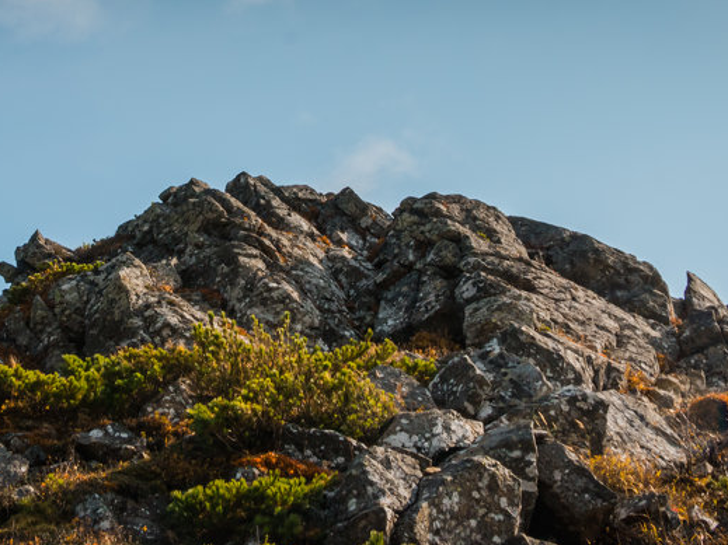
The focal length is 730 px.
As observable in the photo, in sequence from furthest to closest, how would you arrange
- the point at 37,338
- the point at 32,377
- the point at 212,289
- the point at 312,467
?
the point at 212,289 > the point at 37,338 > the point at 32,377 > the point at 312,467

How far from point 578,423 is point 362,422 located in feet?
10.5

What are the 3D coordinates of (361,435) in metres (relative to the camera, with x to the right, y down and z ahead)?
(-0.09, 2.42, 11.16)

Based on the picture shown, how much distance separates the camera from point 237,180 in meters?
30.9

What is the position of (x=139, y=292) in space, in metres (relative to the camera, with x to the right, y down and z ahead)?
(-5.96, 0.53, 18.80)

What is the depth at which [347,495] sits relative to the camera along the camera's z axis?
8.49m

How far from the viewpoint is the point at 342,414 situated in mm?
11428

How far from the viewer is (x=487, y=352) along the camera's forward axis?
16080 millimetres

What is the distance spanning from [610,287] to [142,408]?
742 inches

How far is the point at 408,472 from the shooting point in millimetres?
9112

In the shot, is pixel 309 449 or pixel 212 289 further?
pixel 212 289

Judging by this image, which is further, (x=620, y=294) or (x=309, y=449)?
(x=620, y=294)

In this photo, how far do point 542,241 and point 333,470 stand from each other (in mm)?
22969

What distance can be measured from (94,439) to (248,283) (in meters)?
10.5

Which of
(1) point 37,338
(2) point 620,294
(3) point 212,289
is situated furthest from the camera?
(2) point 620,294

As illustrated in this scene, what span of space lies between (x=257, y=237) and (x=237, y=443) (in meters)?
14.5

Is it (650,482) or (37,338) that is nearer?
(650,482)

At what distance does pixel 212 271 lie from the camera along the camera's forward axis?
74.2ft

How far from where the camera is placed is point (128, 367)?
1320cm

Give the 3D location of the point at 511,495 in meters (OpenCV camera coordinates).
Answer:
(1.49, 2.37, 8.31)

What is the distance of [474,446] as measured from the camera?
32.4ft

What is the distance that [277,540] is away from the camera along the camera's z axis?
786 centimetres

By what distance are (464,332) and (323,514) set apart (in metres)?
12.7
